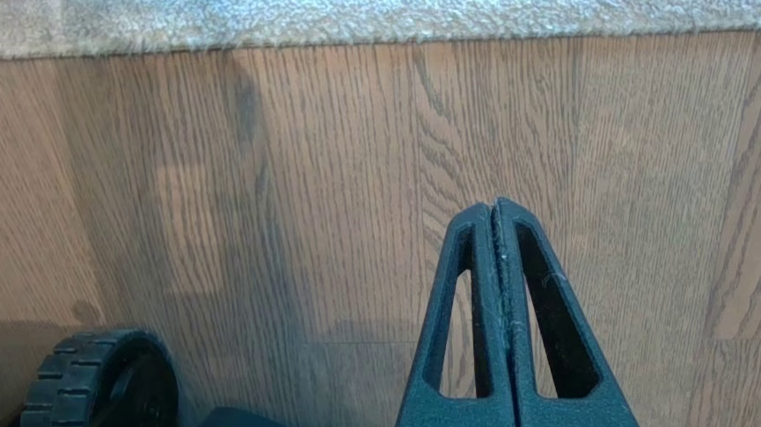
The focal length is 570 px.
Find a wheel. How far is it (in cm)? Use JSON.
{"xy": [102, 395], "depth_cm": 45.0}
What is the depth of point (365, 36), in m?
0.418
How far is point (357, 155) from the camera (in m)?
0.463
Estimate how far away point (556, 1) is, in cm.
40.0
